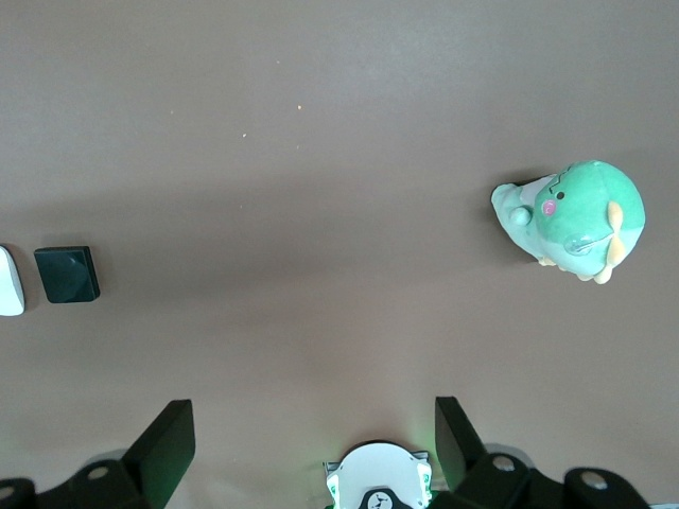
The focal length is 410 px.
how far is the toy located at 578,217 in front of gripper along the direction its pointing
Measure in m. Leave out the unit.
0.260

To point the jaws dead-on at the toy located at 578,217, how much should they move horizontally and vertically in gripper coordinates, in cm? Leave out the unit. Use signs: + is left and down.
(-25.5, -6.9)

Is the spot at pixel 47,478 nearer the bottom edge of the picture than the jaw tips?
yes

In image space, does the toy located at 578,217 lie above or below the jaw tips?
above

